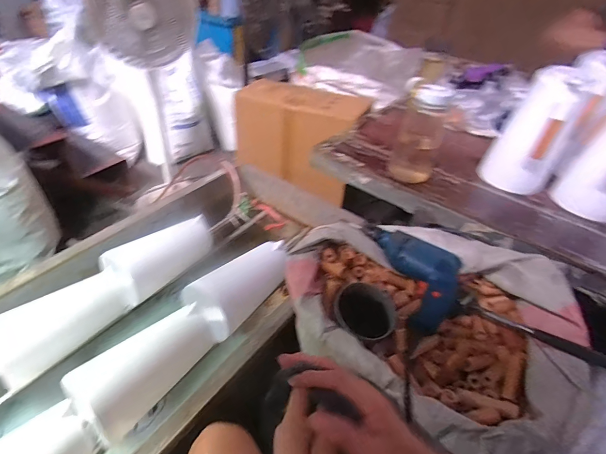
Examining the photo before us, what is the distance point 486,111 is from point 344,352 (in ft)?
2.725

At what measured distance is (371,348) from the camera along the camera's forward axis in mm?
587

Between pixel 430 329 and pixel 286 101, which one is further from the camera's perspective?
pixel 286 101

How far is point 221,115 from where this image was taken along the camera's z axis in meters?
1.951

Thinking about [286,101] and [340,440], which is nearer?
[340,440]

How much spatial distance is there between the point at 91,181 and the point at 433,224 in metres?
1.401

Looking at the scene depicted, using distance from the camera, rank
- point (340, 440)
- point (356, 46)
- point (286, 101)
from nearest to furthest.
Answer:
point (340, 440) → point (286, 101) → point (356, 46)

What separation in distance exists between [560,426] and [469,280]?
291 mm

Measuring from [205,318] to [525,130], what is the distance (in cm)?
74.2

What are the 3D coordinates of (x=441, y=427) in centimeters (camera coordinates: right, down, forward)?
(18.7, 27.5, 50.3)

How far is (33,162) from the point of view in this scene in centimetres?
130.5

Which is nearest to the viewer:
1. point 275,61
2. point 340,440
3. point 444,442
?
point 340,440

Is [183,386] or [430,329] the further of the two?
[183,386]

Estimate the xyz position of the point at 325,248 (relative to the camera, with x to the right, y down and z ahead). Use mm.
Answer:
(42, 42, 713)

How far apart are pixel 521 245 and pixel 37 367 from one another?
0.905 meters

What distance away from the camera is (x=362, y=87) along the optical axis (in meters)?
1.259

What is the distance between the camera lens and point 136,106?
5.838 feet

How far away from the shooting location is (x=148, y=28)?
3.676 ft

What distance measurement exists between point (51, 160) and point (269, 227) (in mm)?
1025

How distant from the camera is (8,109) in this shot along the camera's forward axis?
4.663ft

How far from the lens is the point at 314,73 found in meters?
1.314

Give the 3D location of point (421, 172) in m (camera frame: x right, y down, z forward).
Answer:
(0.264, -0.124, 0.829)

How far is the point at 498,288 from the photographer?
27.47 inches
